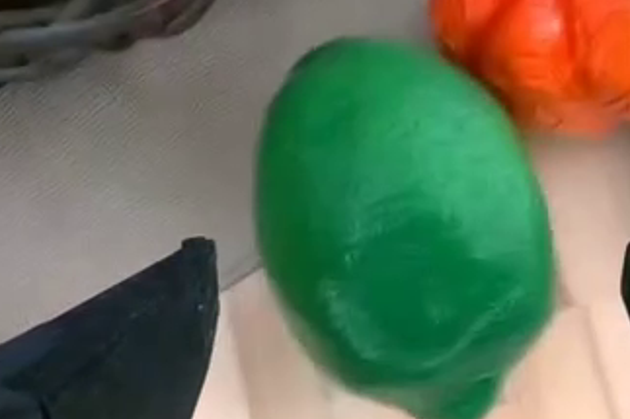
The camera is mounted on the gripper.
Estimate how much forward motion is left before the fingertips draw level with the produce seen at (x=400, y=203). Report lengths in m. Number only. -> 0.009
